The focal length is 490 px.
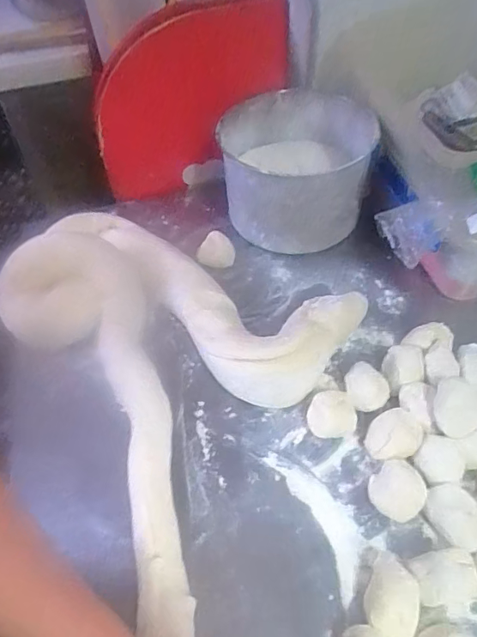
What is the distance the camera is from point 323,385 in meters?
0.58

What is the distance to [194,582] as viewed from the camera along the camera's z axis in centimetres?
45.2

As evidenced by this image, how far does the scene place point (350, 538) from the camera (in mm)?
471

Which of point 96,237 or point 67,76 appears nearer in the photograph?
point 96,237

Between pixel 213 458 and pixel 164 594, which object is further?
pixel 213 458

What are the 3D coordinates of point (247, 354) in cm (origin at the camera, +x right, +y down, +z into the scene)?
(1.0, 3.8, 52.4)

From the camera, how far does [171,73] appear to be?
2.689 ft

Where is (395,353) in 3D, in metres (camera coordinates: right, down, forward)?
(0.178, 0.039, 0.559)

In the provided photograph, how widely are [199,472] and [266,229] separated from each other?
33.7cm

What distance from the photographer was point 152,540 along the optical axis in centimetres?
45.1

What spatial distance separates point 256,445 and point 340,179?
334mm

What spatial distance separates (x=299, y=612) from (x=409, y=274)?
1.391 ft

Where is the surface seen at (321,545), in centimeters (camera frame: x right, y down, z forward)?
(7.9, 21.6, 46.8)

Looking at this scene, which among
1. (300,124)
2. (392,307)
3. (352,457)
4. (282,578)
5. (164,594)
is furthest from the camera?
(300,124)

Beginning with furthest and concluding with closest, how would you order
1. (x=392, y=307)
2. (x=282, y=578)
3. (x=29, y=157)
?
(x=29, y=157) > (x=392, y=307) > (x=282, y=578)

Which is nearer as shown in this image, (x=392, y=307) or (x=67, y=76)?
(x=392, y=307)

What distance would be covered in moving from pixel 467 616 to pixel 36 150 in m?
1.34

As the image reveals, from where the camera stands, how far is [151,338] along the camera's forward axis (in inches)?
24.79

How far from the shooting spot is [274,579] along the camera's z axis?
0.45 m

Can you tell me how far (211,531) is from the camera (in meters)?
0.48

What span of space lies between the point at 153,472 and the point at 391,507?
23.6 cm

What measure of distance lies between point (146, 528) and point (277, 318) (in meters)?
0.30

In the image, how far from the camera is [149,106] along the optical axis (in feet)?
3.08
